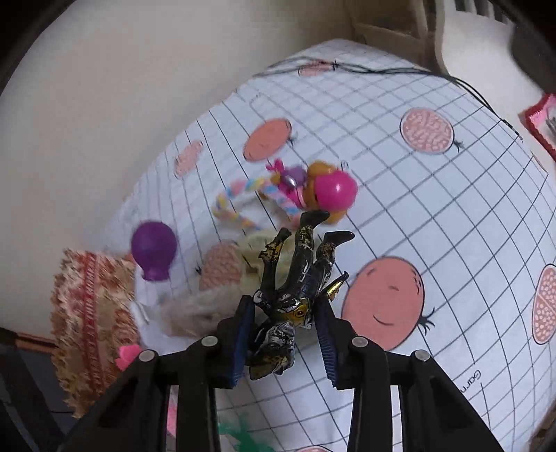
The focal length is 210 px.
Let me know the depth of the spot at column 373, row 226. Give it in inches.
5.9 inches

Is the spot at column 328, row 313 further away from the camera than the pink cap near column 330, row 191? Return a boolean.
false

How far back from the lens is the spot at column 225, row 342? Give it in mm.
77 millimeters

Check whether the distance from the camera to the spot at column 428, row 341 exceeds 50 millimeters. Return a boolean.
true

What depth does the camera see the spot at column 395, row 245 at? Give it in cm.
13.8 centimeters

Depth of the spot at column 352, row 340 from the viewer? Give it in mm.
75 millimeters

